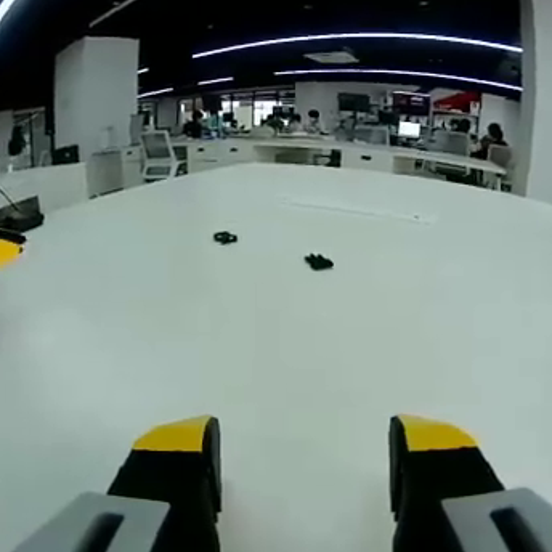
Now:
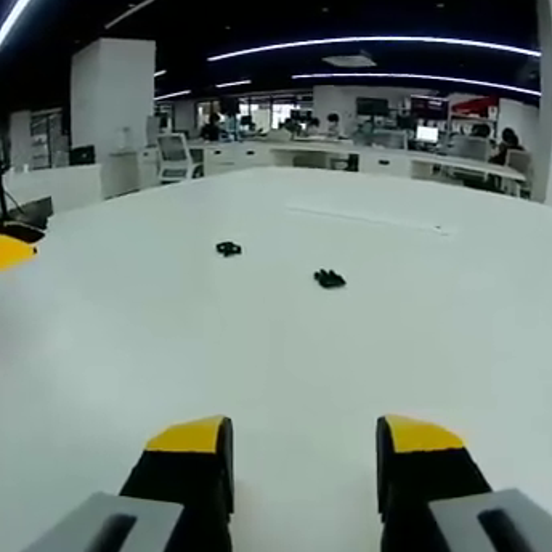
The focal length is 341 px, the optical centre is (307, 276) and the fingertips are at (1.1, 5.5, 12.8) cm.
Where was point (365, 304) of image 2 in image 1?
[354, 293]
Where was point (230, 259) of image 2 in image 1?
[225, 248]
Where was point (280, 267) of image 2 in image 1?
[272, 257]
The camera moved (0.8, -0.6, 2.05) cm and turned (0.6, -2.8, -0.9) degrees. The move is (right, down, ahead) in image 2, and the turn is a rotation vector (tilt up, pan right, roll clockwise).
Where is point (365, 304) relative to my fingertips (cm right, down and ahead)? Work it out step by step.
Same point in image 1: (354, 293)
Lens distortion: small
With the camera's turn undone = (354, 293) rotated by (-0.6, 2.8, 0.9) degrees = (371, 298)
Parallax in x = 371 - 365 = 6 px, too small to triangulate
Depth: about 26.9 cm
Right of the camera = (x - centre x) * depth / focal length = (365 - 307) * 26.9 / 341 = 4.6 cm
Down from the camera = (y - centre y) * depth / focal length = (304 - 276) * 26.9 / 341 = 2.2 cm
From the fingertips = (right, down, depth) - fingertips = (4.6, 2.2, 26.9) - (1.1, 5.5, 12.8) = (3.5, -3.3, 14.1) cm
Between the fingers? no
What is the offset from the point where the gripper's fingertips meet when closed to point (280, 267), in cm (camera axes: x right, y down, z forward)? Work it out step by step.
Same point in image 1: (272, 257)
Lens distortion: small
With the camera's turn undone = (272, 257) rotated by (-0.6, 2.8, 0.9) degrees = (289, 260)
Parallax in x = 289 - 280 = 9 px, too small to triangulate
Depth: about 33.2 cm
Right of the camera = (x - centre x) * depth / focal length = (280 - 307) * 33.2 / 341 = -2.6 cm
Down from the camera = (y - centre y) * depth / focal length = (267 - 276) * 33.2 / 341 = -0.9 cm
From the fingertips = (right, down, depth) - fingertips = (-2.6, -0.9, 33.2) - (1.1, 5.5, 12.8) = (-3.7, -6.4, 20.4) cm
Between the fingers? no
